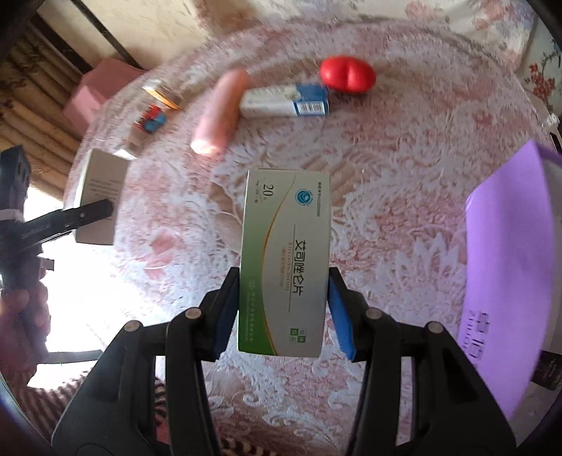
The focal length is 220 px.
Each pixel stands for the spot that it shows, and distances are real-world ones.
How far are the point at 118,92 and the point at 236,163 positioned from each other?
0.735 m

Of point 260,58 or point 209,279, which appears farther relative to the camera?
point 260,58

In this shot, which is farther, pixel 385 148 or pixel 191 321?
pixel 385 148

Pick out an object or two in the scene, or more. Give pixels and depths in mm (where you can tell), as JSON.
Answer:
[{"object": "pink sausage-shaped tube", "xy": [221, 112], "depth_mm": 258}, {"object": "green-and-white pill box", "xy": [285, 260], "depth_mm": 110}, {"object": "blue-and-white box", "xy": [286, 102], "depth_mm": 242}, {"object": "purple container", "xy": [506, 267]}, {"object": "red heart-shaped toy", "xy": [347, 78], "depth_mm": 215}]

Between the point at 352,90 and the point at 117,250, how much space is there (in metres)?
0.447

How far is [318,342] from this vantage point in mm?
102

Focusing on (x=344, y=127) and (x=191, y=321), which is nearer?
(x=191, y=321)

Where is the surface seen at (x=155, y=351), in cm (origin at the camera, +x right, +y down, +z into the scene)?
(-5.0, 5.1, 6.2)

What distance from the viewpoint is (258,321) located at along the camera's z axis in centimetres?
10.5

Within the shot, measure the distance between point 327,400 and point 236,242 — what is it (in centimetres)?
20.6

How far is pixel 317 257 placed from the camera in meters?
0.111

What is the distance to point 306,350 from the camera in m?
0.102

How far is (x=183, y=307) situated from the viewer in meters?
0.235

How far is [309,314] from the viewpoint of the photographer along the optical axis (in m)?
0.105

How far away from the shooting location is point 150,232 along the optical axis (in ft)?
0.932

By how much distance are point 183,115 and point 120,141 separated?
22.6cm

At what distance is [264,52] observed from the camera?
13.02 inches

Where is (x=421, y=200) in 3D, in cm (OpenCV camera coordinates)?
(14.6, -1.9, 19.5)
